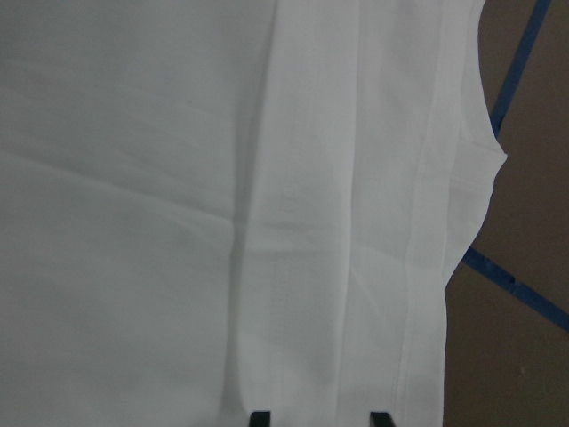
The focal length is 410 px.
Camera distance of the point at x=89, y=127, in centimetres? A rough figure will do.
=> 16
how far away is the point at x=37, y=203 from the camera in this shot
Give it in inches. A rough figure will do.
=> 6
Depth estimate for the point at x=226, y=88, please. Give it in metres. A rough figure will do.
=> 0.18
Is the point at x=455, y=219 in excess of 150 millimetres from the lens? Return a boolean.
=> true
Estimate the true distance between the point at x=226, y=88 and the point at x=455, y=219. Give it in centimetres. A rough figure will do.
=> 14
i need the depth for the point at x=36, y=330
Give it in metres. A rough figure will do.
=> 0.15
